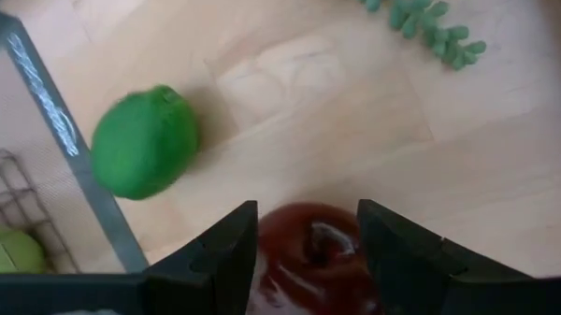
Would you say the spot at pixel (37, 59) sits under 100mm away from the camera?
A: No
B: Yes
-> A
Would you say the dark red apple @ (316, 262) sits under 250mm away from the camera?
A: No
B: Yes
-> B
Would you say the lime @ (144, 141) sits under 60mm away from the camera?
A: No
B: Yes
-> A
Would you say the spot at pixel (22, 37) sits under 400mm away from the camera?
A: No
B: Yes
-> B
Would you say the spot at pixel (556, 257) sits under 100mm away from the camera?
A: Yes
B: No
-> B
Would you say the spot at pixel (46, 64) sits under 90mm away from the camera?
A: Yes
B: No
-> B
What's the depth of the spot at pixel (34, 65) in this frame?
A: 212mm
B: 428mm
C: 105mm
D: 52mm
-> A
